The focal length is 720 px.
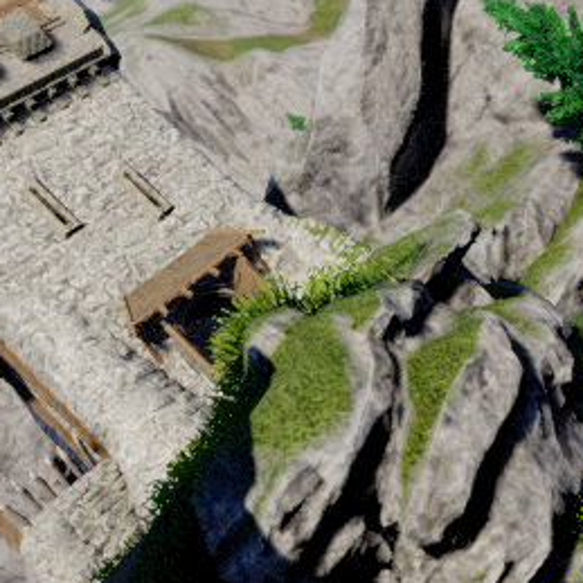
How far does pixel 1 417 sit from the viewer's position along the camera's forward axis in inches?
2025

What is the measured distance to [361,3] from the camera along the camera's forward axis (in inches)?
1345

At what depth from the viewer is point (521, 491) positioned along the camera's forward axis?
30.7 feet

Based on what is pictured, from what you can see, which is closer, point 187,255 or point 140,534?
point 140,534

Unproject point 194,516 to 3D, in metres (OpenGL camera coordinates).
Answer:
(-1.50, -3.49, -10.96)

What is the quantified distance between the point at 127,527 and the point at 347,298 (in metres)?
15.0

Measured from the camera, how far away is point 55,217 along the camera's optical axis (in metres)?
25.1

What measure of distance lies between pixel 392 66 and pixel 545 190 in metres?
9.48

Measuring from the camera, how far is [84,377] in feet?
74.5

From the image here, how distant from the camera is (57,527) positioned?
75.0 ft

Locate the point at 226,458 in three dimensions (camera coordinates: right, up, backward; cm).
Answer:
(-89, -228, -970)

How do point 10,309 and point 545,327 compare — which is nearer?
point 545,327

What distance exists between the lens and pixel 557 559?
9.77 meters

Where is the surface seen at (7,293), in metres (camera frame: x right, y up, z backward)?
(-9.28, -0.12, -23.50)

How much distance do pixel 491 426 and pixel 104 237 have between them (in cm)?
1888

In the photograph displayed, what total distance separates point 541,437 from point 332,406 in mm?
3111

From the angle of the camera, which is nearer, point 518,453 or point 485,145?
point 518,453

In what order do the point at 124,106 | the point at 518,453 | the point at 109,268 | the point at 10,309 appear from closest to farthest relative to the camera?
the point at 518,453, the point at 10,309, the point at 109,268, the point at 124,106

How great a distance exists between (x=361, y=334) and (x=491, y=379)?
206cm

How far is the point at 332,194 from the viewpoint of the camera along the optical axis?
3597 cm

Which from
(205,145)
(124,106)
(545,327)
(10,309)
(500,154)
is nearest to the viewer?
(545,327)

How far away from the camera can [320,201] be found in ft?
119

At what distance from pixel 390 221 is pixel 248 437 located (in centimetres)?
2607
